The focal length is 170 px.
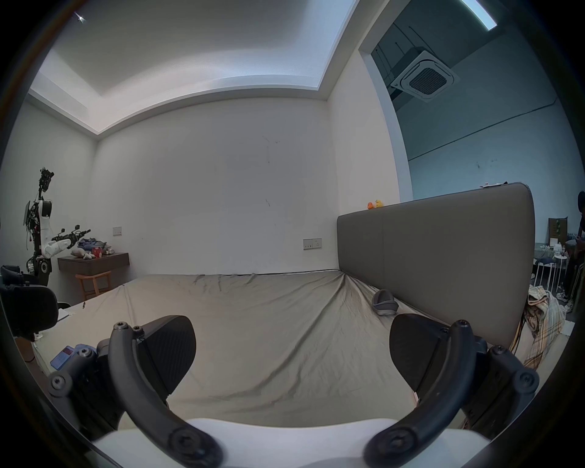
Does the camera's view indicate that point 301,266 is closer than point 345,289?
No

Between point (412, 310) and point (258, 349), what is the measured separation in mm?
684

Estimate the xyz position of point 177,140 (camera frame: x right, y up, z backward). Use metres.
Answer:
(-1.218, 0.999, -1.389)

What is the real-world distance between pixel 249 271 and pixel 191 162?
1.224 meters

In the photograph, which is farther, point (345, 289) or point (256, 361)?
point (345, 289)

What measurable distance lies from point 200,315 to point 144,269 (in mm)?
1299

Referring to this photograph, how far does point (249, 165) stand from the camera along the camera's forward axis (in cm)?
152.5

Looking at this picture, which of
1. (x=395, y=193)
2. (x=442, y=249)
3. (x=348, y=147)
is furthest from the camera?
(x=348, y=147)

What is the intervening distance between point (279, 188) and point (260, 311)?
112.1 cm

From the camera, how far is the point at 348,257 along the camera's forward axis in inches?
53.70

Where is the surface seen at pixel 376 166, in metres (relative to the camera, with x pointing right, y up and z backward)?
(0.548, 0.448, -0.996)

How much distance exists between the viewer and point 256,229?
1.549m

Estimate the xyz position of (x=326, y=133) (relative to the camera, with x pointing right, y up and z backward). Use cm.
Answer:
(35.7, 107.3, -162.2)

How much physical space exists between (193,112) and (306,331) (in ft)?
7.321

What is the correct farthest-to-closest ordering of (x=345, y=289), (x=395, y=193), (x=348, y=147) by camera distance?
1. (x=348, y=147)
2. (x=345, y=289)
3. (x=395, y=193)

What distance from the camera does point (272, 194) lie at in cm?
156.4

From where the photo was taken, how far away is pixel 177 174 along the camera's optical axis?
55.70 inches

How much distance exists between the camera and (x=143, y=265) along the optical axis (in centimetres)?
138.3

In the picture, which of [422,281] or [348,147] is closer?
[422,281]

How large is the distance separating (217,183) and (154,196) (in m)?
0.719

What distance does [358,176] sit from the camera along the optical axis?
124.6 cm

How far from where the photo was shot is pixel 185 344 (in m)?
0.067

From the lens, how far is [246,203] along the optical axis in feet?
5.027
